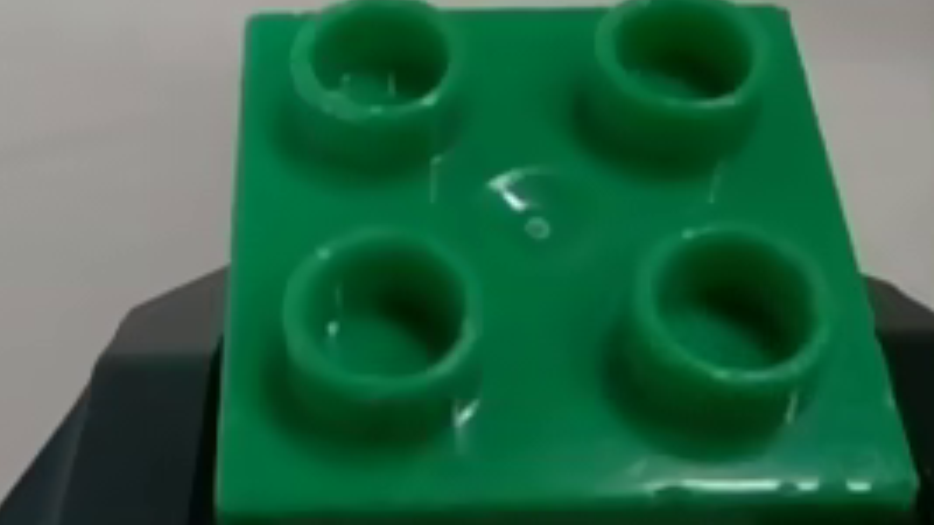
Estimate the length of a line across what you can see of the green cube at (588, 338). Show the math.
Real span ~ 3.3 cm
Edges: (228, 327), (875, 347)
Span in the image = sqrt((875 - 228)**2 + (347 - 327)**2) = 647 px
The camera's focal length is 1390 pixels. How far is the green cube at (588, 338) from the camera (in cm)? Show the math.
Depth = focal length * real span / span in the image = 1390 * 3.3 / 647 = 7.1 cm
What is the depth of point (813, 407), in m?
0.067
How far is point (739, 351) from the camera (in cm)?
6.9
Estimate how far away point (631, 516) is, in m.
0.065
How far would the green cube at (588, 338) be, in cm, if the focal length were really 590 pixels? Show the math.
Depth = focal length * real span / span in the image = 590 * 3.3 / 647 = 3.0 cm
